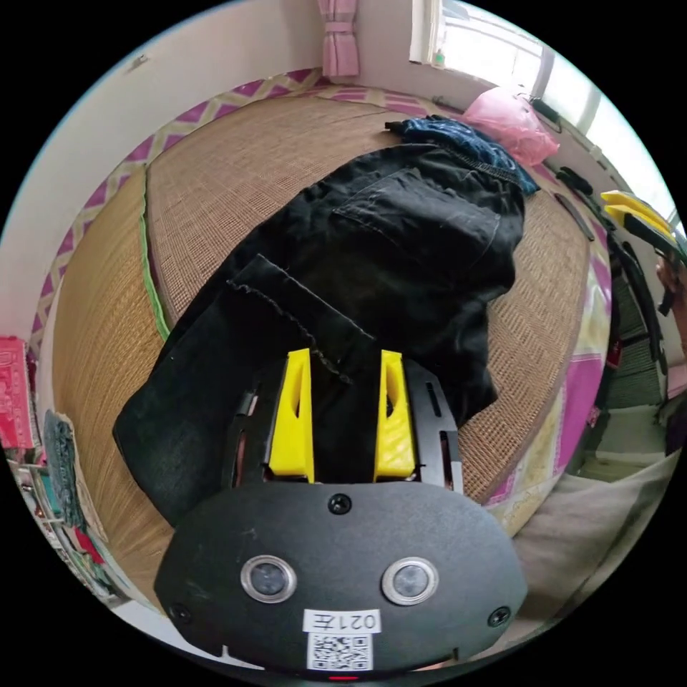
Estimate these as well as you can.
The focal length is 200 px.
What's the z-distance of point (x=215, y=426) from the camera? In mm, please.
about 170 mm
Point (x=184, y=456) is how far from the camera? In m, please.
about 0.163 m
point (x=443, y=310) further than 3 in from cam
yes
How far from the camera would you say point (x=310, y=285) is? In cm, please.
about 19.6 cm
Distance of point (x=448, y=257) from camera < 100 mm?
no
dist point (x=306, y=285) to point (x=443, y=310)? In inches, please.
about 5.4 in
